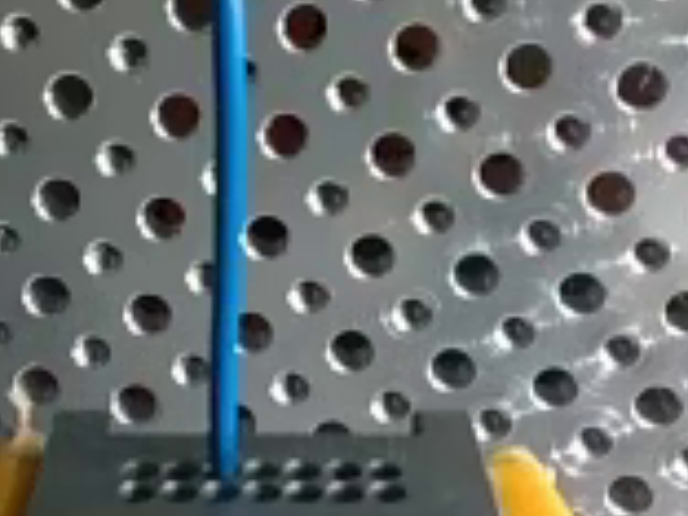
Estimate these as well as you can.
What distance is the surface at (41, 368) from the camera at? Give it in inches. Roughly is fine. 10 in
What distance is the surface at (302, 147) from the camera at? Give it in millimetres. 245 mm
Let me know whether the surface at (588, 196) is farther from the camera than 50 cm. no
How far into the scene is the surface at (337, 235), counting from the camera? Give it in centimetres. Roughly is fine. 25 cm
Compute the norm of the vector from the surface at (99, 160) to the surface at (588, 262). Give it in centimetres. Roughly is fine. 9 cm
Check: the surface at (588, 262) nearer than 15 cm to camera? no
